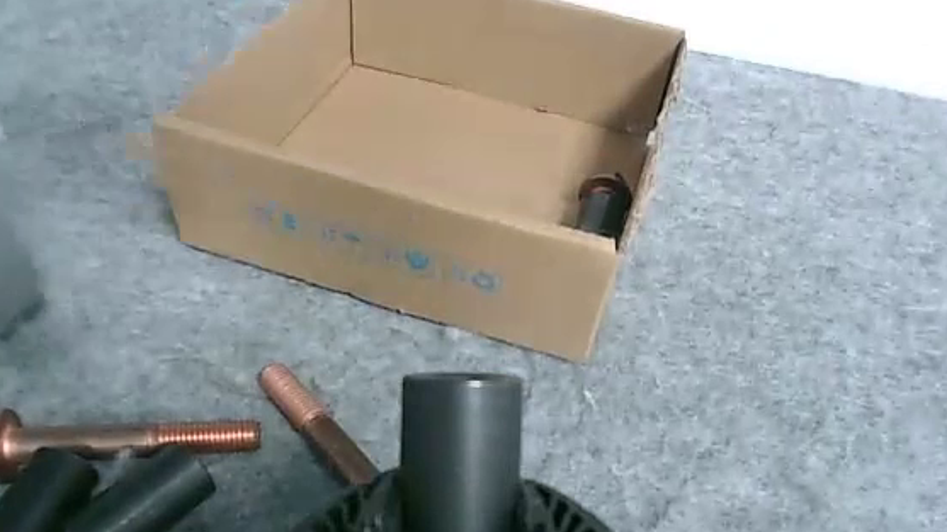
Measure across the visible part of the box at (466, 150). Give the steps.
Real size ~ 15.4 cm
Edge pixels: (207, 80), (646, 200)
Size in pixels = sqrt((646 - 207)**2 + (200 - 80)**2) = 455 px
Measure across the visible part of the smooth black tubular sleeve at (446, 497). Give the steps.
Real size ~ 1.9 cm
Edge pixels: (400, 497), (520, 498)
Size in pixels = sqrt((520 - 400)**2 + (498 - 497)**2) = 120 px
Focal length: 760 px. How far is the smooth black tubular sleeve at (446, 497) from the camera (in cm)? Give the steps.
Depth = focal length * real size / size in pixels = 760 * 1.9 / 120 = 12.0 cm
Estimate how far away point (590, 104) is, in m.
0.35
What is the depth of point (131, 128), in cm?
32.2
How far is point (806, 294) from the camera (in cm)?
29.1
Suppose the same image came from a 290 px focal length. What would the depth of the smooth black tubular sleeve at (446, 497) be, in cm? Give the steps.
Depth = focal length * real size / size in pixels = 290 * 1.9 / 120 = 4.6 cm
